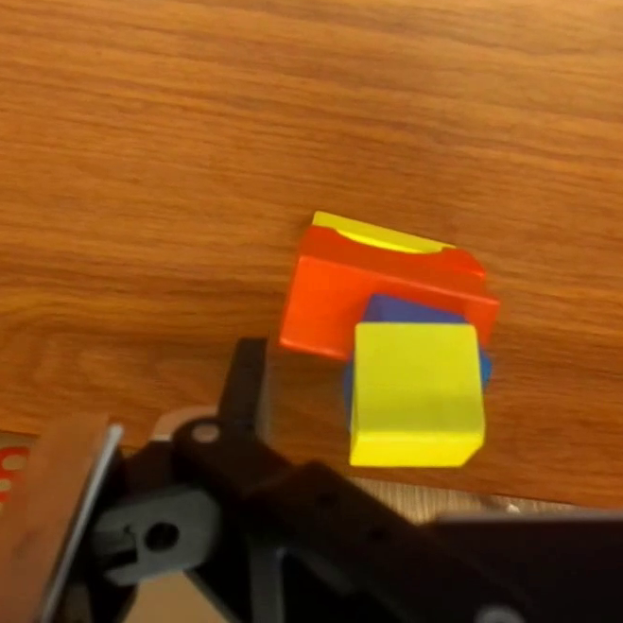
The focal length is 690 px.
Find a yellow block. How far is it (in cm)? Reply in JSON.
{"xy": [417, 380], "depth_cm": 18.6}
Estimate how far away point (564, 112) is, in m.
0.278
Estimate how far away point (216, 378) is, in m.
0.309
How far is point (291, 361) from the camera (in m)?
0.306
